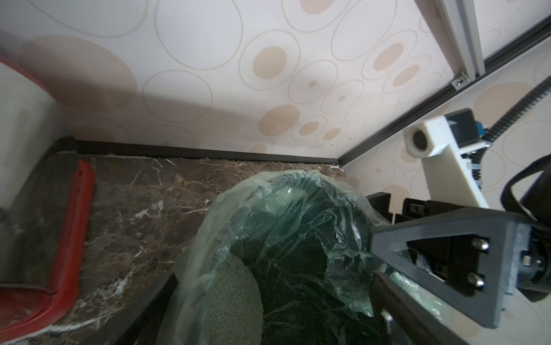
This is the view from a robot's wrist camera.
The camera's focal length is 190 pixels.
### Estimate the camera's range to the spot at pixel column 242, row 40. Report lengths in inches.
About 10.6 inches

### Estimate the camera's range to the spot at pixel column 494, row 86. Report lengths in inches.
About 20.0 inches

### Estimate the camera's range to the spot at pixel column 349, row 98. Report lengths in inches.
About 18.8 inches

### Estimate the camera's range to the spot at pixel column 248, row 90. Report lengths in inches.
About 14.0 inches

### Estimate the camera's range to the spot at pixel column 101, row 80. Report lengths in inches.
About 9.9 inches

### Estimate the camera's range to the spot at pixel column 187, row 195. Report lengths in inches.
About 13.8 inches

